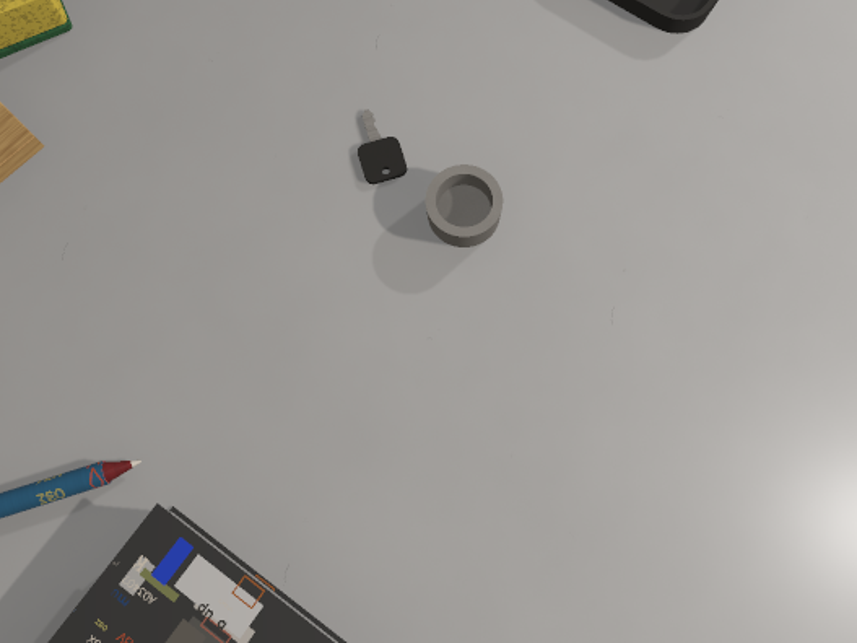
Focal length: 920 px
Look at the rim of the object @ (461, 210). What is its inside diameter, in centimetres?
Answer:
Around 2.7 cm
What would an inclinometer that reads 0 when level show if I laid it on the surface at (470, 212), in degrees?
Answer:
Around 0°
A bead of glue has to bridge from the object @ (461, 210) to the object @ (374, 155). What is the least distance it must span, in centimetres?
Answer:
Around 1.8 cm
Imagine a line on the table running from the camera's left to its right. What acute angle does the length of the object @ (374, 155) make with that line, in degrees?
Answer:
Around 73°
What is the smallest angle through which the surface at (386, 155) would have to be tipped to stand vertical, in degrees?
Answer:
Around 90°
